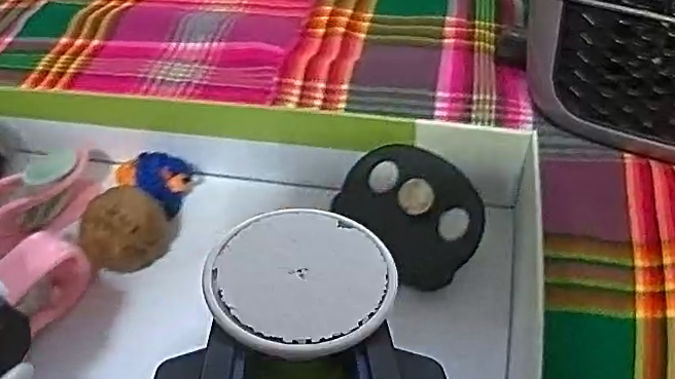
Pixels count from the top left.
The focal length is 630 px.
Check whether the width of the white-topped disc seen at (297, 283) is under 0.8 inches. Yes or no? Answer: No
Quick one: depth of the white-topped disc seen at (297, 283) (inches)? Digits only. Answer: 4.2
